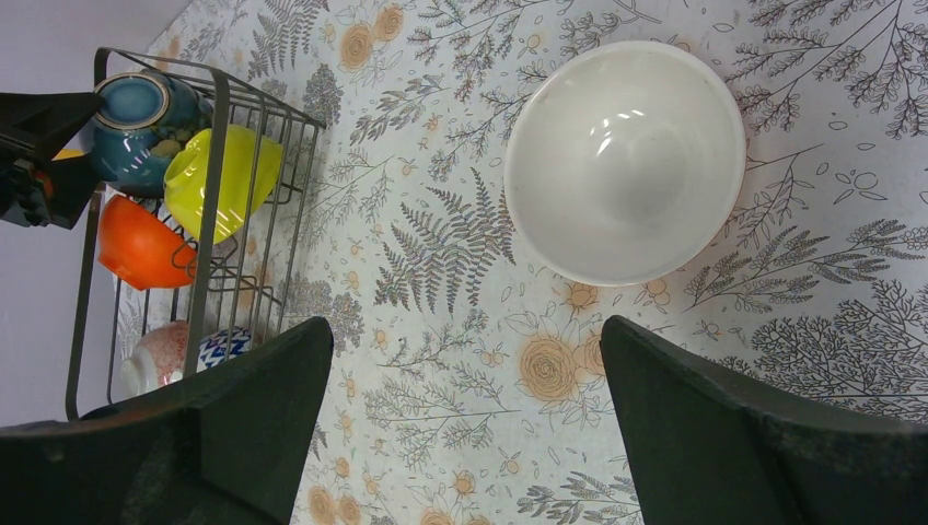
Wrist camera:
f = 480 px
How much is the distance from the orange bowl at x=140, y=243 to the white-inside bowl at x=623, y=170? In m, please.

0.425

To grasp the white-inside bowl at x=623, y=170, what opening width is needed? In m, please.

0.114

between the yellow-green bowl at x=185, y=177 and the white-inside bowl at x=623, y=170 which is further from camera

yellow-green bowl

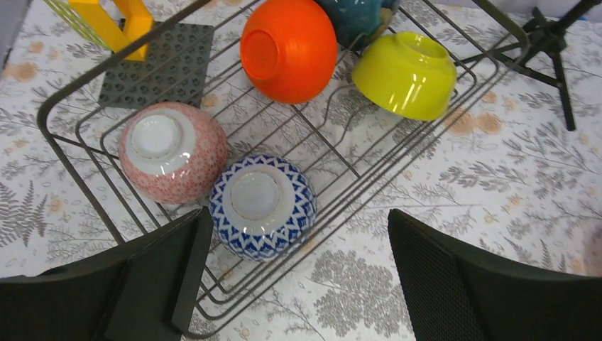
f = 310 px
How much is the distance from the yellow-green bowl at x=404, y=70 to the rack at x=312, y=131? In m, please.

0.128

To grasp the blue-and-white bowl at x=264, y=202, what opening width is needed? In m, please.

0.103

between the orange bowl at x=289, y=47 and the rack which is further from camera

rack

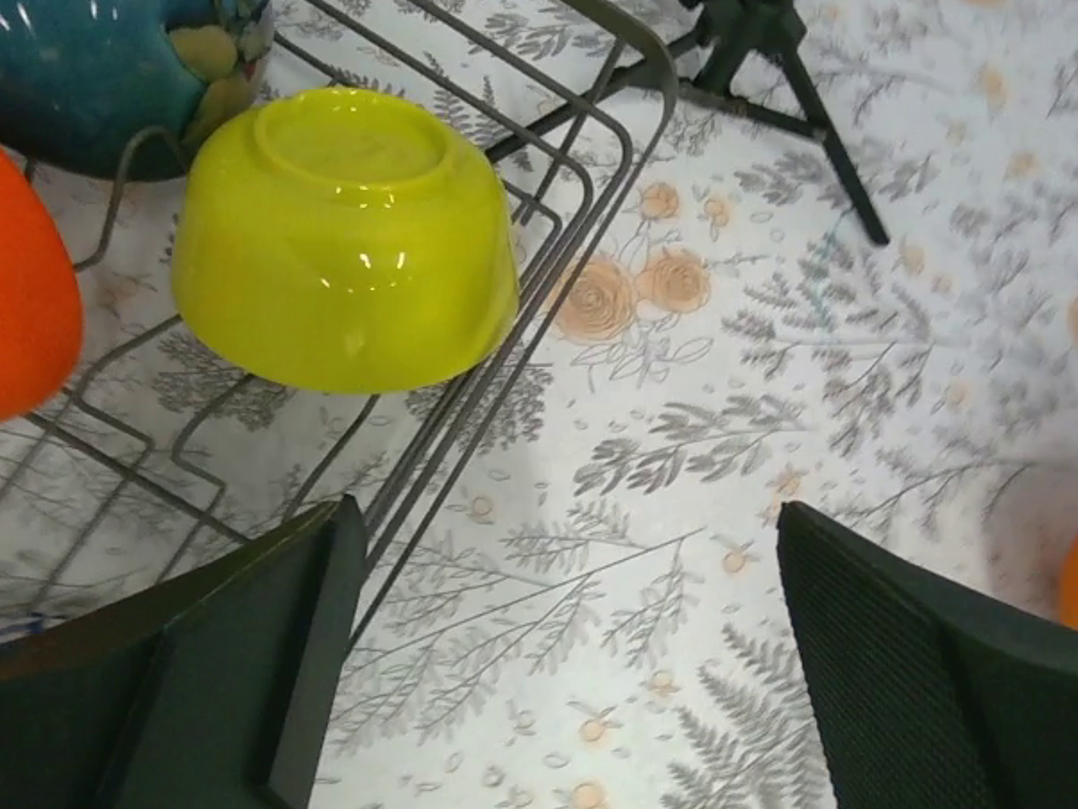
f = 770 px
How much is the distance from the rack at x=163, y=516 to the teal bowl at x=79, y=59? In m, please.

0.157

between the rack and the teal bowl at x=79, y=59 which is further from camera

rack

